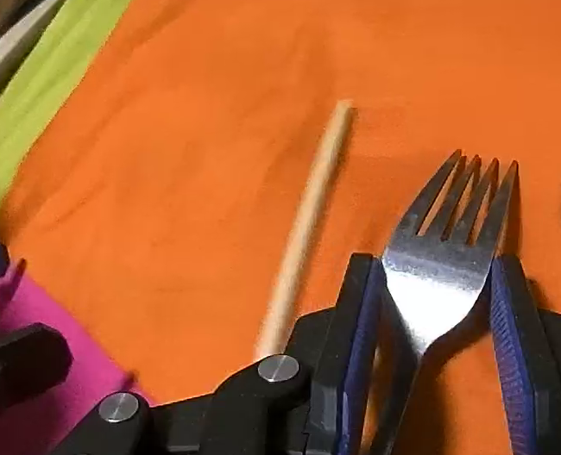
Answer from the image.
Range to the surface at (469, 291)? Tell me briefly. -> Estimated at 0.114 meters.
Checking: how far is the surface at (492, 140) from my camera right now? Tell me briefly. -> Looks like 0.146 meters.
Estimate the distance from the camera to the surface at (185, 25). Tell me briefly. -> The camera is 0.273 meters from the surface at (185, 25).
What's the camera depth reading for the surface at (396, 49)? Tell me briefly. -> 0.186 meters.
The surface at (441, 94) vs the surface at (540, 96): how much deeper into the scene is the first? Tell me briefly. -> The surface at (441, 94) is 0.022 meters farther back.
